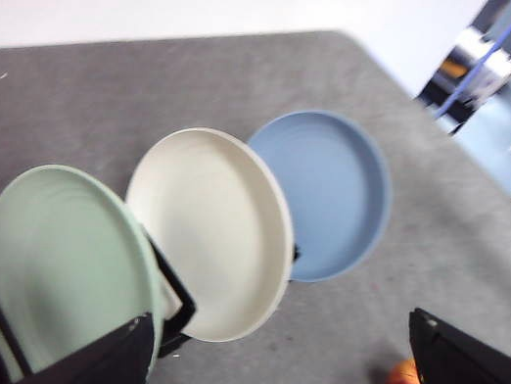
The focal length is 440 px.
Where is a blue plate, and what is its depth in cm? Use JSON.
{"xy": [330, 170], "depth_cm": 52.4}
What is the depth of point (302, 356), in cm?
51.0
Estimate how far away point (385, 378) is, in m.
0.54
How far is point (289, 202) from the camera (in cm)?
53.9
